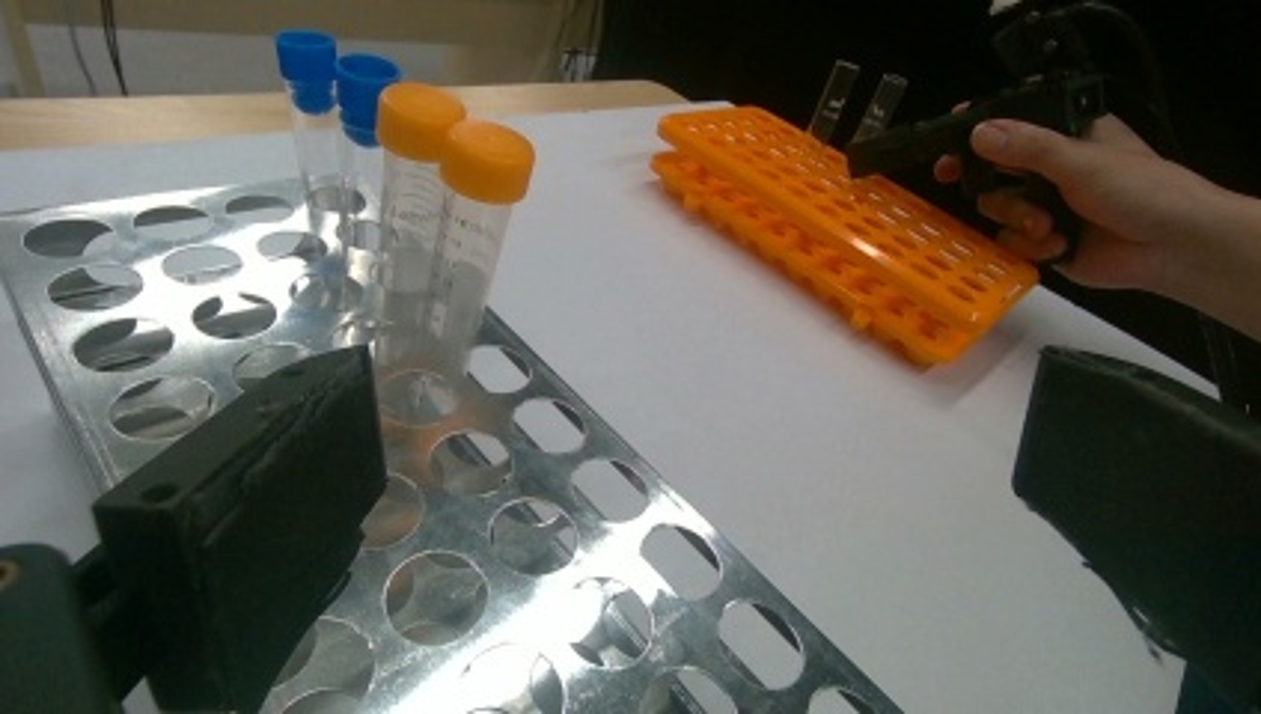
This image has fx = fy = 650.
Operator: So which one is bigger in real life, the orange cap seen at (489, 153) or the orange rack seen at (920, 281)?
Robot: The orange rack.
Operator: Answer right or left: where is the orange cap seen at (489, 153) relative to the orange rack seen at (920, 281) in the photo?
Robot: Left.
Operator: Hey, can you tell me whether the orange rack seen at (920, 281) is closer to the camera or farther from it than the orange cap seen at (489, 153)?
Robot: Farther.
